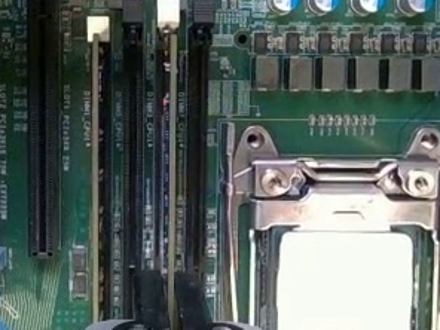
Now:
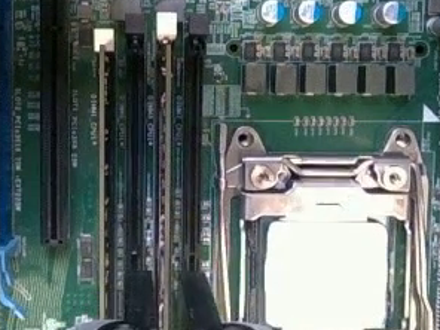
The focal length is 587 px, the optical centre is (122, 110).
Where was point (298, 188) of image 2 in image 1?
[313, 194]
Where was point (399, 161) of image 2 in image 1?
[425, 164]
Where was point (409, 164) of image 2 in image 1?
[437, 167]
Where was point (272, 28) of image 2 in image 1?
[285, 17]
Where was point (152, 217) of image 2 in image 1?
[152, 227]
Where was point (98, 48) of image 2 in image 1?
[92, 38]
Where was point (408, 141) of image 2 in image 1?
[434, 143]
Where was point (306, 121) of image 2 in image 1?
[323, 120]
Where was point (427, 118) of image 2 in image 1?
out of view
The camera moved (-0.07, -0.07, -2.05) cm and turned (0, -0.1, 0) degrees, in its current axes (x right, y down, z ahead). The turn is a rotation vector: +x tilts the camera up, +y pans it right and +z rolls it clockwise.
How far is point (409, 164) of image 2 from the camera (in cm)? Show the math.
In image 1: (437, 167)
Lens distortion: small
Without the rotation = (437, 167) rotated by (0, 0.1, 0) degrees = (438, 167)
Parallax in x = 438 - 409 = 29 px
Pixels from centre = 438 - 122 = 316 px
Depth = (focal length × move right - pixels from centre × move ahead) / parallax = (587 × (-0.07) - 316 × (-2.05)) / 29 = (-41.09 - (-647.8)) / 29 = 606.71 / 29 = 20.9 cm
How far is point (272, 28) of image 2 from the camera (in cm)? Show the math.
In image 1: (285, 17)
Lens distortion: small
Without the rotation = (285, 17) rotated by (0, 0.1, 0) degrees = (286, 17)
Parallax in x = 286 - 272 = 14 px
Pixels from centre = 286 - 122 = 164 px
Depth = (focal length × move right - pixels from centre × move ahead) / parallax = (587 × (-0.07) - 164 × (-2.05)) / 14 = (-41.09 - (-336.2)) / 14 = 295.11 / 14 = 21.1 cm
